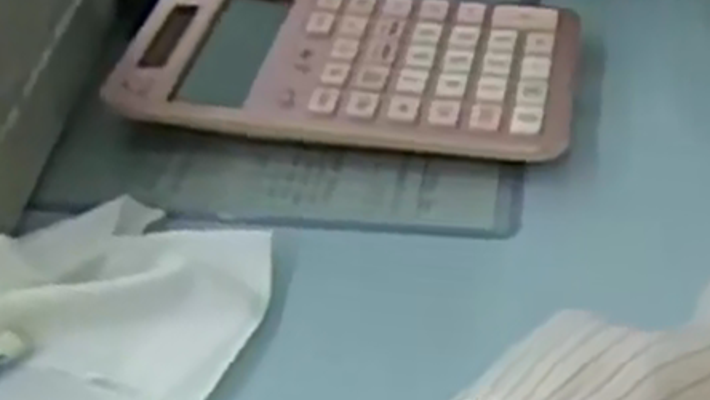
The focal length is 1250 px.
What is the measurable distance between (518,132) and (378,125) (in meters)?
0.05

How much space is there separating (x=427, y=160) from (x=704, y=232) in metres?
0.21

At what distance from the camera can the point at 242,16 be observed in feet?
1.80

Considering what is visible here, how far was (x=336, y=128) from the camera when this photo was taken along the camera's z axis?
468mm

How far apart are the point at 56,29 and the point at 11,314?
0.16 metres

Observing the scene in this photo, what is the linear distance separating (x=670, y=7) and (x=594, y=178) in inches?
3.50

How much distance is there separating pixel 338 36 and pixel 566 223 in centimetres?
16.4

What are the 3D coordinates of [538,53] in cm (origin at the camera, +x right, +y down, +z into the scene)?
(7.2, -5.7, 49.2)

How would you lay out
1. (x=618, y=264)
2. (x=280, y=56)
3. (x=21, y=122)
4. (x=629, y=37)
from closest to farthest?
(x=21, y=122) → (x=280, y=56) → (x=629, y=37) → (x=618, y=264)

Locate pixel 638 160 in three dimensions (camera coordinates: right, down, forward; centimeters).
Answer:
(13.5, -1.9, 59.1)

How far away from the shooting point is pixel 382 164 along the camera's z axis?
0.46m

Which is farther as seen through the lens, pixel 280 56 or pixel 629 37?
pixel 629 37

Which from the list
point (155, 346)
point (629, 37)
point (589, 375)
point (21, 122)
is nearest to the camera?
point (589, 375)

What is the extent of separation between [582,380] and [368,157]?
0.800ft

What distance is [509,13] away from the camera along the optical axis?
20.27 inches

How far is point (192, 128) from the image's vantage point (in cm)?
47.5

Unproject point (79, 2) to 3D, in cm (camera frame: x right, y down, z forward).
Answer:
(-11.4, -8.2, 52.5)

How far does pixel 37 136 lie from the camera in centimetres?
45.9

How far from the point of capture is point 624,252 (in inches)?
24.36

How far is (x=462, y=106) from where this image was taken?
0.47 meters

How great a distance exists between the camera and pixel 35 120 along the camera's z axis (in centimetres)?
46.1

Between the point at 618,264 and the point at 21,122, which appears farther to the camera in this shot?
the point at 618,264

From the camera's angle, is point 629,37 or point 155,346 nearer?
point 155,346
